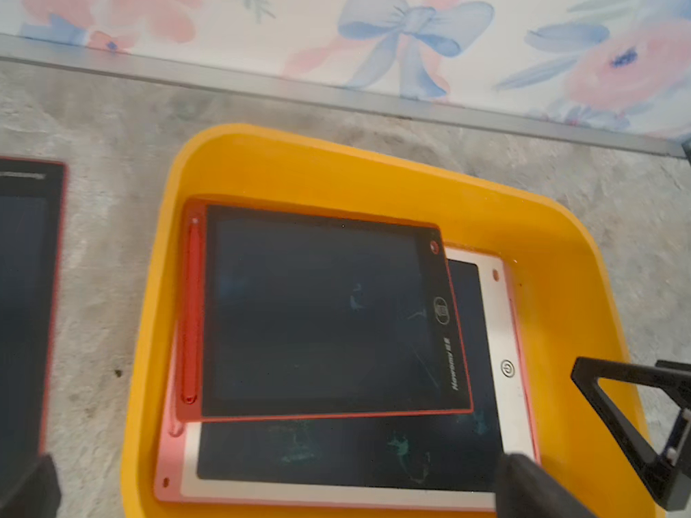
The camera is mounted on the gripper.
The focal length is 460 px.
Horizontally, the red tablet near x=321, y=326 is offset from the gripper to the right.
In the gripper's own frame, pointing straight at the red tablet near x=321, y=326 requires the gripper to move down.
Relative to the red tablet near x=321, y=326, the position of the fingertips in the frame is lower.
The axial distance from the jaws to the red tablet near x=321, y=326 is 8 in.
